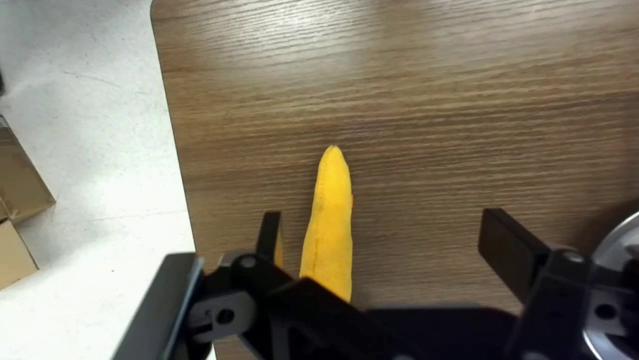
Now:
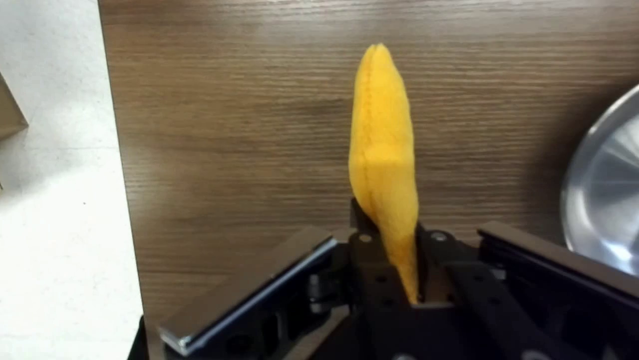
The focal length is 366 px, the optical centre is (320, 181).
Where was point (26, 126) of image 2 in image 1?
[53, 202]
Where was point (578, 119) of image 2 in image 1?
[585, 233]
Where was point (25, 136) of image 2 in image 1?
[53, 212]
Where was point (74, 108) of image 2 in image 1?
[98, 182]
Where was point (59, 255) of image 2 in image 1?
[90, 322]
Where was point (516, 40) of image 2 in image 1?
[526, 179]
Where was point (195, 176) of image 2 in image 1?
hidden
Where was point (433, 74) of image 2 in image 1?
[461, 208]
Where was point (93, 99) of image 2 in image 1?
[116, 172]
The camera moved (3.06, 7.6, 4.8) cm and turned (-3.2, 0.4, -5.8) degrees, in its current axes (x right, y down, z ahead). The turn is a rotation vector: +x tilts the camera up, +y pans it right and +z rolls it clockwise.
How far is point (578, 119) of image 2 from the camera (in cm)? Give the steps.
Same point in image 1: (585, 233)
Lens distortion: small
Corrected for the turn = (585, 233) rotated by (3.2, -0.4, 5.8) degrees = (573, 238)
Parallax in y = 238 - 119 = 119 px
Pixels from centre = 238 - 181 = 57 px
Depth = (focal length · move down - pixels from centre · move ahead) / parallax = (366 · 7.6 - 57 · 4.8) / 119 = (2781.6 - 273.6) / 119 = 2508 / 119 = 21.1 cm
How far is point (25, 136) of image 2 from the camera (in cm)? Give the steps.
Same point in image 1: (53, 212)
Lens distortion: small
Corrected for the turn = (53, 212) rotated by (3.2, -0.4, 5.8) degrees = (49, 164)
Parallax in y = 164 - 136 = 28 px
Pixels from centre = 164 - 181 = -17 px
Depth = (focal length · move down - pixels from centre · move ahead) / parallax = (366 · 7.6 - (-17) · 4.8) / 28 = (2781.6 - (-81.6)) / 28 = 2863.2 / 28 = 102.3 cm
